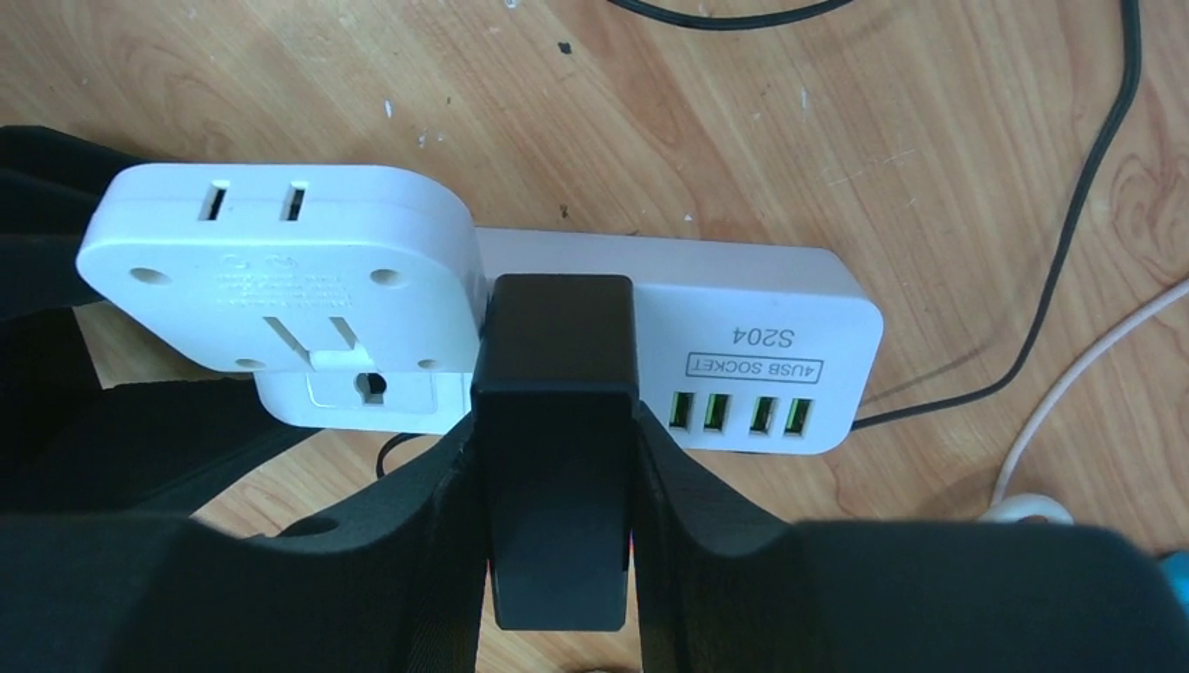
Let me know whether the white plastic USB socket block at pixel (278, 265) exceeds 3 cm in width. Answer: yes
